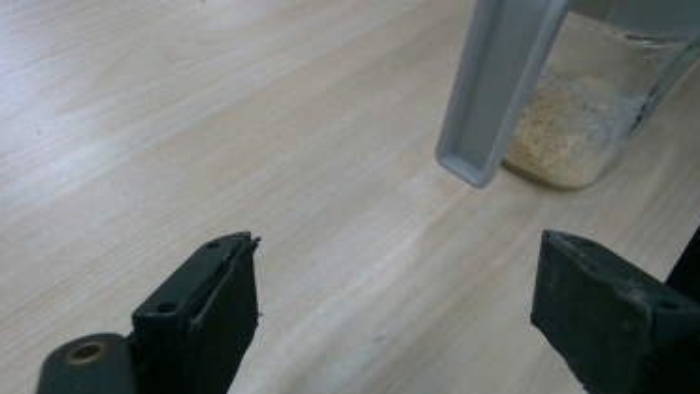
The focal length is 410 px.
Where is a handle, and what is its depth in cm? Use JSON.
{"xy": [516, 25], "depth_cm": 10.6}
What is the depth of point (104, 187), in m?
0.168
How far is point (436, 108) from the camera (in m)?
0.203
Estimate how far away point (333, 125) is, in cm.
19.3
